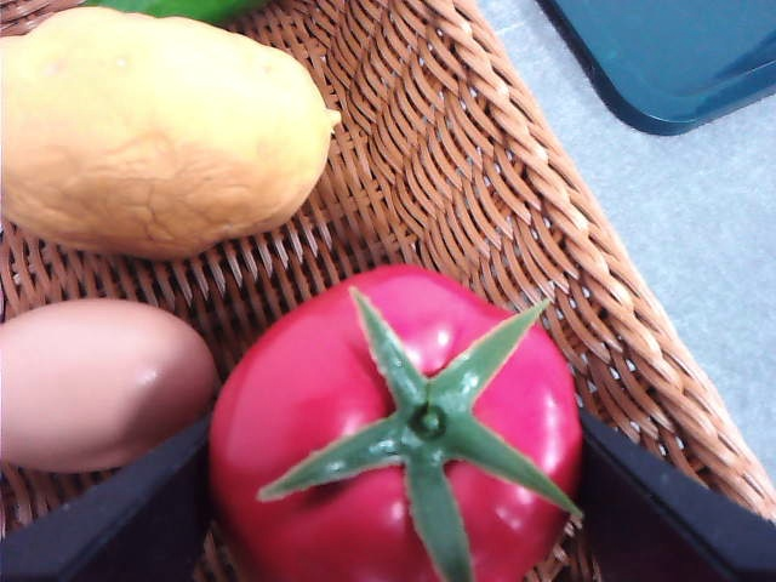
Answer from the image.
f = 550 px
Prompt: Is the tool tip closer to the tomato near (400, 438) or the yellow fruit near (147, 127)?
(a) the yellow fruit
(b) the tomato
Response: b

Prompt: Left or right: where is the egg near (85, 382) relative to the jaws?
(a) left
(b) right
Response: a

